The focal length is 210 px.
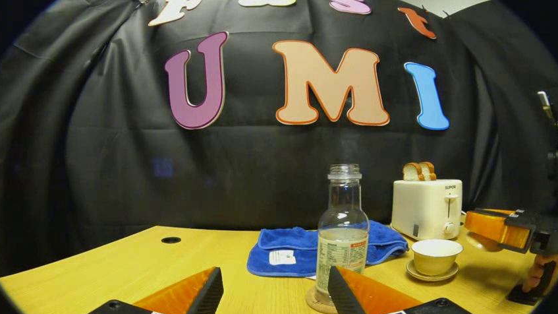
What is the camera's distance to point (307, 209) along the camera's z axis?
0.48 metres

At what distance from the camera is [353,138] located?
497 millimetres

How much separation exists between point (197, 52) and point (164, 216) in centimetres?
52.8

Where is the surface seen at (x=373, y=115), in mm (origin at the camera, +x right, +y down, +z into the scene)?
(237, -124, 483)

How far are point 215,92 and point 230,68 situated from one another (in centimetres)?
8.7

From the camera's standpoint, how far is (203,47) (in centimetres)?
50.9

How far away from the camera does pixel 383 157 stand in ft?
1.58

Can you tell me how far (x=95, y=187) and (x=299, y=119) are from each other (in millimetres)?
658

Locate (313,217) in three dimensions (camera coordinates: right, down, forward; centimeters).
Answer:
(8.3, 16.2, 47.9)

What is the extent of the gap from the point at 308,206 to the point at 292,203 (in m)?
0.04

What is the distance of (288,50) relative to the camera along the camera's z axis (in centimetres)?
50.5

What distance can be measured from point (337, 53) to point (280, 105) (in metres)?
0.24

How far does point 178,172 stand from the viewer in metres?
0.49

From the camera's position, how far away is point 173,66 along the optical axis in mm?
508

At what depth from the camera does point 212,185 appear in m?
0.48

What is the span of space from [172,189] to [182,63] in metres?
0.40

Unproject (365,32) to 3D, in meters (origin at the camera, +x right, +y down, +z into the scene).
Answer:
(0.267, -0.448, 0.507)

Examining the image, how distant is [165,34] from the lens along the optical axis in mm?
526
